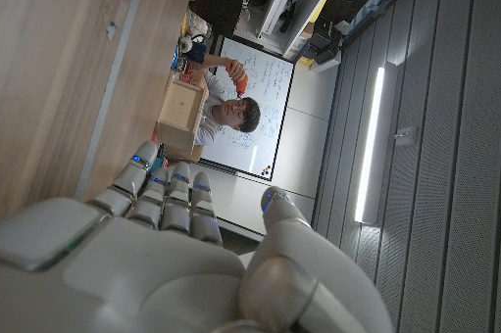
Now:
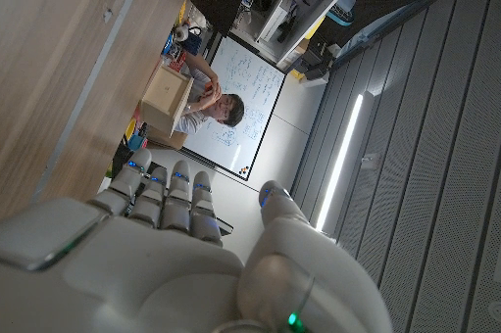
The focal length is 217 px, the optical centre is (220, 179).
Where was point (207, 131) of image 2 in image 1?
[222, 138]
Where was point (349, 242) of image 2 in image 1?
[397, 230]
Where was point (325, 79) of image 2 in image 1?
[337, 60]
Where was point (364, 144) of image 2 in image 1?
[394, 119]
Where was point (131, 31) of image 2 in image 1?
[139, 47]
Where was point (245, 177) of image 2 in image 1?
[268, 178]
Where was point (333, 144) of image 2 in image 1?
[358, 125]
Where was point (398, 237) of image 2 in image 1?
[457, 216]
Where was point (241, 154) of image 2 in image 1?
[260, 154]
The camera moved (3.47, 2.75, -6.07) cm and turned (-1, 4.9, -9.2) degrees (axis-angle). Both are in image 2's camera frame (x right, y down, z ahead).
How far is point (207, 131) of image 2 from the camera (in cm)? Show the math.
Same point in image 1: (222, 138)
Lens distortion: small
Corrected for the turn = (222, 138) rotated by (1, -4.9, 9.2) degrees = (210, 133)
Disparity in x = 210 - 207 = 3 px, too small to triangulate
Depth ≈ 210.5 cm
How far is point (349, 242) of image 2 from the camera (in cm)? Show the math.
Same point in image 1: (397, 230)
Lens distortion: small
Corrected for the turn = (397, 230) rotated by (1, -4.9, 9.2) degrees = (358, 247)
Disparity in x = 358 - 349 = 9 px, too small to triangulate
Depth ≈ 166.4 cm
